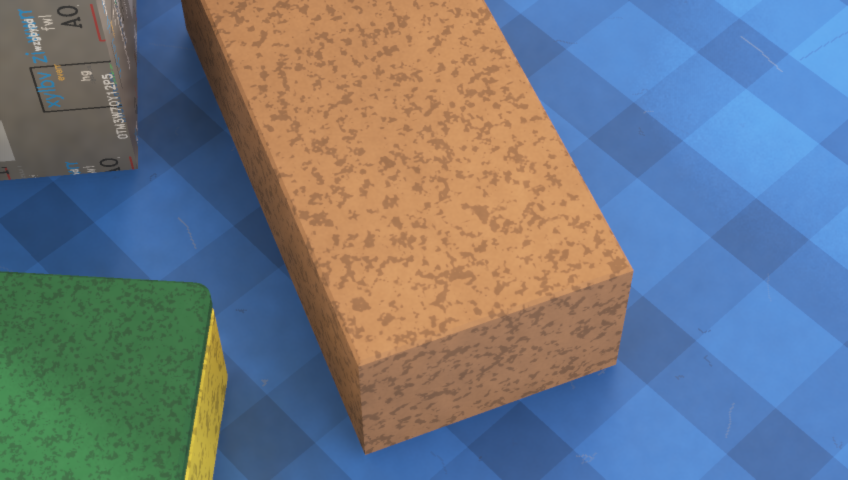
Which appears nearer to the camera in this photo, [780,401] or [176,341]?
[176,341]

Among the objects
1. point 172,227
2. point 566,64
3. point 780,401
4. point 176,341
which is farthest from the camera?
point 566,64

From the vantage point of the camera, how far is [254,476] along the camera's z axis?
1.202 ft

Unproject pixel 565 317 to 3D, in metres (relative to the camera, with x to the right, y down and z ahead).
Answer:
(0.030, 0.016, 0.352)

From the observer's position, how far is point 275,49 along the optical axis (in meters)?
0.379

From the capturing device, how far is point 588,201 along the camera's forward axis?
0.356 m

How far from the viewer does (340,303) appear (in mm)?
342

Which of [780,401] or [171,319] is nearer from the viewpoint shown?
[171,319]

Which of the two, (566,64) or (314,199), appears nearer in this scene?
(314,199)

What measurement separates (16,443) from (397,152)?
0.329ft

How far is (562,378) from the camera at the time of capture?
0.376 m

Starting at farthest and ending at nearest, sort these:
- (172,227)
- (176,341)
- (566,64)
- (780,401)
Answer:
(566,64), (172,227), (780,401), (176,341)

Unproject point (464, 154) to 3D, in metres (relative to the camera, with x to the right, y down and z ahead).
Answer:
(0.009, -0.018, 0.362)

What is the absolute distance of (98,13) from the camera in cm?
36.3

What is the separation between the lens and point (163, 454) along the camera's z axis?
0.328m

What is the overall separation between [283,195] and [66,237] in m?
0.070

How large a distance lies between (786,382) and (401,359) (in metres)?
0.095

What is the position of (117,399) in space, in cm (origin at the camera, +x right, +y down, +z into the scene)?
(-6.1, 3.2, 33.4)

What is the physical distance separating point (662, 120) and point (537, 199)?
2.98 inches

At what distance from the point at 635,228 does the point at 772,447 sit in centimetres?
6.4

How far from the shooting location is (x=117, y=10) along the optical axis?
397 mm

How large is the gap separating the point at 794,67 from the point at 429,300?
0.456 feet

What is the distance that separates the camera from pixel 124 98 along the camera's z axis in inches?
15.57
